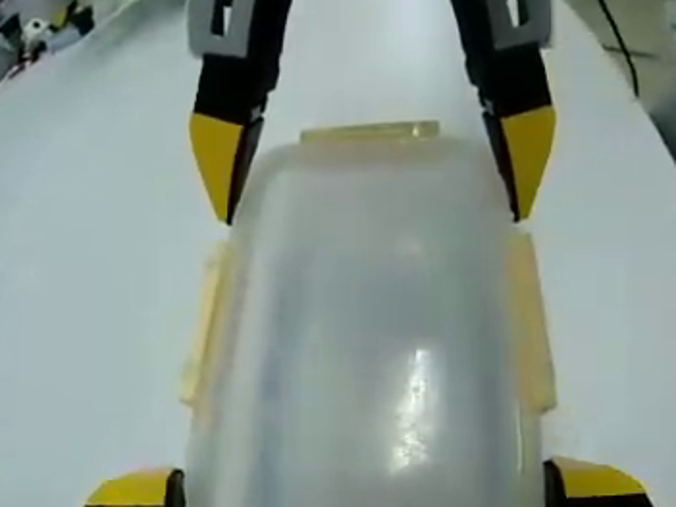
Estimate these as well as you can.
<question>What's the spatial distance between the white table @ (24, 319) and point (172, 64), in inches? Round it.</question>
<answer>Around 13 in, point to point.</answer>
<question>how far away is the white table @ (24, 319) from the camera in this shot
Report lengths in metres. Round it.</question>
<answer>The camera is 0.25 m from the white table @ (24, 319).</answer>
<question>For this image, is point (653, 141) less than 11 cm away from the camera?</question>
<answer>no</answer>
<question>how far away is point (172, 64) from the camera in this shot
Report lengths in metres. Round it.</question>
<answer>I'd estimate 0.41 m.</answer>
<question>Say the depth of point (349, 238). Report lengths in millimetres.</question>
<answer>About 203 mm from the camera.</answer>
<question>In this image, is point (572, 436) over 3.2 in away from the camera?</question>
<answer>yes</answer>
